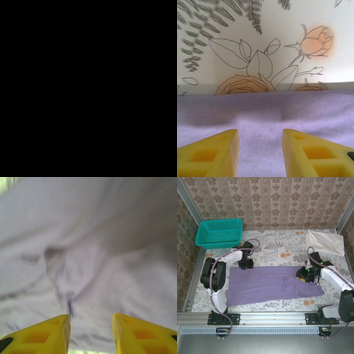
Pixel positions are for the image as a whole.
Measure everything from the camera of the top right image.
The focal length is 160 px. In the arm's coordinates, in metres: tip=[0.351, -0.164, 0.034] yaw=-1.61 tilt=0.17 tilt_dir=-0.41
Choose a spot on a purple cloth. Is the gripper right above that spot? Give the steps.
Purple cloth: pixel (260, 118)
Spot straight below the gripper: (259, 125)
Offset right in the image ≈ 0.001 m
Offset up in the image ≈ 0.004 m
Image right, in the arm's axes = (cos(yaw), sin(yaw)) = (cos(-1.61), sin(-1.61)) = (-0.039, -0.999)
Image up, in the arm's axes = (-sin(yaw), cos(yaw)) = (0.999, -0.039)
Move = offset right × image right + offset up × image up = 0.001 × (-0.039, -0.999) + 0.004 × (0.999, -0.039) = (0.004, -0.001) m
Goal = tip + move = (0.351, -0.164) + (0.004, -0.001) = (0.355, -0.165) m
Length of the move = √(0.004² + (-0.001)²) = 0.004 m
Lined up (within 0.02 m)? 0.004 < 0.02, so yes
